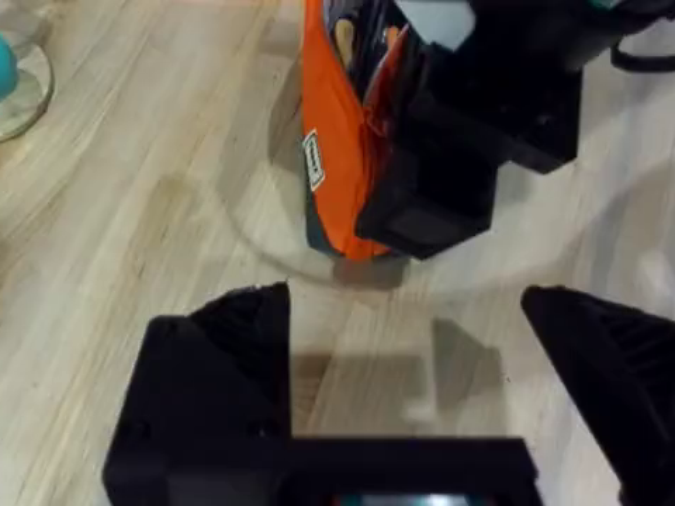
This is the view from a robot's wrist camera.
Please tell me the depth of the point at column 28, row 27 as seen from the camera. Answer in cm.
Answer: 40.3 cm.
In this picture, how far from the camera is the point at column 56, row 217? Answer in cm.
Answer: 35.8 cm.
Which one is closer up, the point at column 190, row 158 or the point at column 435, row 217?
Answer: The point at column 435, row 217.
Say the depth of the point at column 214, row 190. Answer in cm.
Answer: 37.2 cm.
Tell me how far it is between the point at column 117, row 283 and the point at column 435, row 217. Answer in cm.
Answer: 23.8 cm.
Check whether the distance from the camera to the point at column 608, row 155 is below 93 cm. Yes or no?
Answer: Yes.
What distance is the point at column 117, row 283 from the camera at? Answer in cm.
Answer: 34.7 cm.
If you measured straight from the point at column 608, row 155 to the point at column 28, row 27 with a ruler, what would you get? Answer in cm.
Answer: 46.8 cm.
